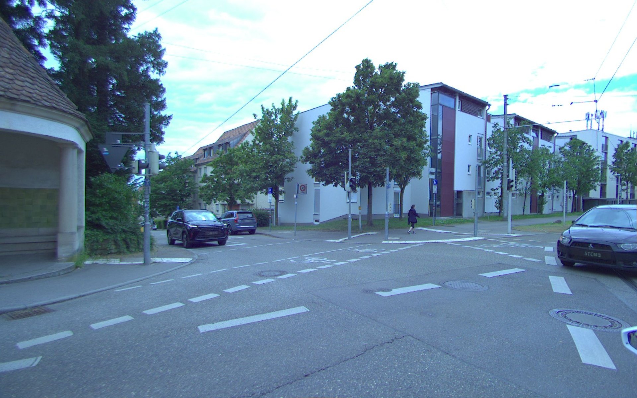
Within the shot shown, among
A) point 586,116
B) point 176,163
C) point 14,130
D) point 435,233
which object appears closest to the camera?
point 14,130

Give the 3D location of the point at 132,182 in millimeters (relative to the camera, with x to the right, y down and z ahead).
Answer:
(-6273, -617, 10850)

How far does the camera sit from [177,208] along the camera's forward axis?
166 ft

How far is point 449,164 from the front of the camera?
2910 centimetres

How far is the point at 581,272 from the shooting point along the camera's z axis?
6.94 metres

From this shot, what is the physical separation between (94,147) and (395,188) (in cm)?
2256

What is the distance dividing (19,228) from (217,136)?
59278 millimetres

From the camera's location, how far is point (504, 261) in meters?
8.14

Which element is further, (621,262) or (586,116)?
(586,116)

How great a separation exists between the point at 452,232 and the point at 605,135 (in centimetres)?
6221

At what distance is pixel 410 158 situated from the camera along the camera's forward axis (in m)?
19.3

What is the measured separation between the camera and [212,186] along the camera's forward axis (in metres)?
37.5

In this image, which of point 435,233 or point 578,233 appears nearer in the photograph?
point 578,233

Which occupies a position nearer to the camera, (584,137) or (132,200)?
(132,200)

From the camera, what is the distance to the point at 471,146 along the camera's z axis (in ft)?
103

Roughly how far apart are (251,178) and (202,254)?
63.7ft

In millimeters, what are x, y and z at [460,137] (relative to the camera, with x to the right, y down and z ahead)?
(12802, -5669, 30030)

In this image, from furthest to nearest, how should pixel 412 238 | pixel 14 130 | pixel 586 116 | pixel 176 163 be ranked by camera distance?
pixel 176 163
pixel 586 116
pixel 412 238
pixel 14 130

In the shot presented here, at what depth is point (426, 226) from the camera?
2143 cm

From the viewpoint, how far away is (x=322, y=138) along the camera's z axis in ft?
61.3

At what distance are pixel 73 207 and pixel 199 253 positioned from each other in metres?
3.96

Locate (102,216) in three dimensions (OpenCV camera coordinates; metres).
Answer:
(-6.85, 0.46, 10.24)

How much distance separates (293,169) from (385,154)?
16.5 metres
